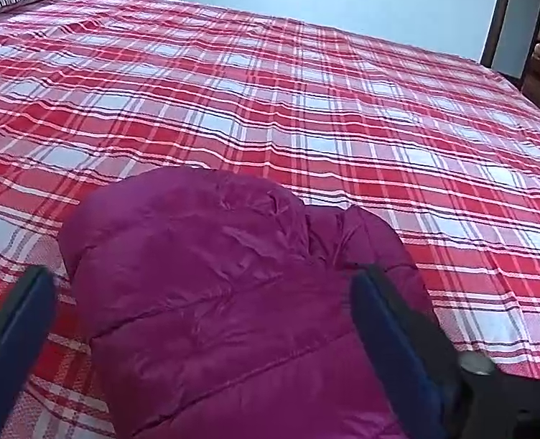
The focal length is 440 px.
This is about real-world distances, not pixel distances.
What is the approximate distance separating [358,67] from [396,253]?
751 mm

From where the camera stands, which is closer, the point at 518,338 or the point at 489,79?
the point at 518,338

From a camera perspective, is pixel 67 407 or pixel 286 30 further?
pixel 286 30

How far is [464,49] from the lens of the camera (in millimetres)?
2244

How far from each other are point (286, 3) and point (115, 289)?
2.16 meters

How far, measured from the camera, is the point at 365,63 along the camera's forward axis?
1039 millimetres

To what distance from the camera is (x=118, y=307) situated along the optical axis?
248 mm

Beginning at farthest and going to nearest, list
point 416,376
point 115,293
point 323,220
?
point 323,220, point 115,293, point 416,376

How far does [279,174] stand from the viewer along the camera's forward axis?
0.53 m

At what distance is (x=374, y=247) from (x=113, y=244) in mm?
208

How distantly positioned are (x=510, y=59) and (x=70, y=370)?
460.5cm

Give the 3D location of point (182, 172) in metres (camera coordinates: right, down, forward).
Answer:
(-0.070, -0.038, 0.349)

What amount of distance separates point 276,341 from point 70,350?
150mm

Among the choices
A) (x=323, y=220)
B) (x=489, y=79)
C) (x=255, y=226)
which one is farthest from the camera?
(x=489, y=79)

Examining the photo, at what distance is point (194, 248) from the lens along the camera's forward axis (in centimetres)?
28.3

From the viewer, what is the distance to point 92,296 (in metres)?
0.26

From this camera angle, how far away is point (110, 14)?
105.3 centimetres

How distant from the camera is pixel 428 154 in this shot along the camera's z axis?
661mm

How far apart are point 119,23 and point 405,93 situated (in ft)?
2.31

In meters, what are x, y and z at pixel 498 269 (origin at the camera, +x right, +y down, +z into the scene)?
(0.260, 0.065, 0.455)

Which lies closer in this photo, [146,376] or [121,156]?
[146,376]

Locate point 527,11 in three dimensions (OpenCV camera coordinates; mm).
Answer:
(2613, -1861, 3451)

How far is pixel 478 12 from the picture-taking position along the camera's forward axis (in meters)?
2.12
